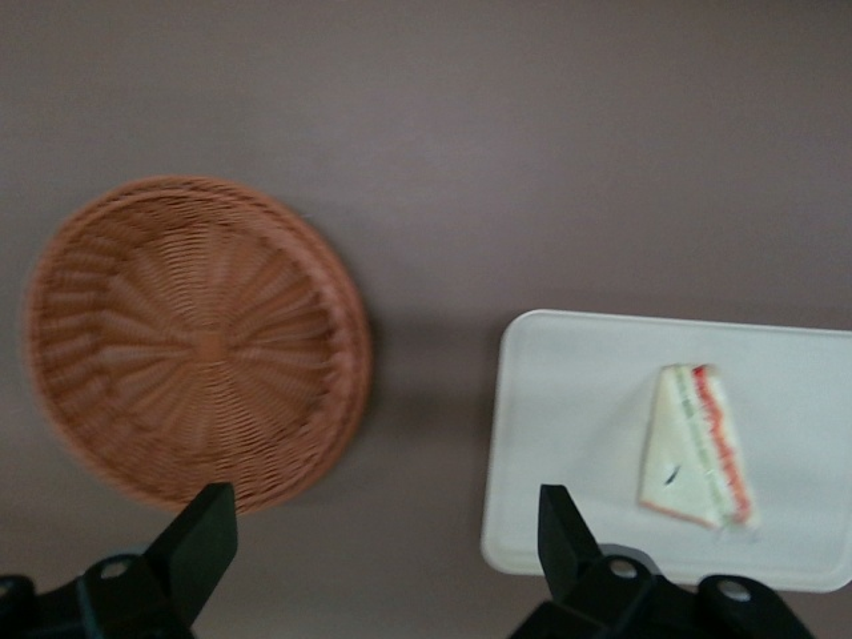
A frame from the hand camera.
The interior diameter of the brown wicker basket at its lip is 27.3 centimetres.
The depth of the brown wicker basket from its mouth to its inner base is 4.5 centimetres.
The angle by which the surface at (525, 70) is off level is 0 degrees.
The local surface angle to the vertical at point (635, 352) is 89 degrees.
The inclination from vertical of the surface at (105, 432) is 33 degrees.
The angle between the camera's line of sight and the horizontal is 80 degrees.
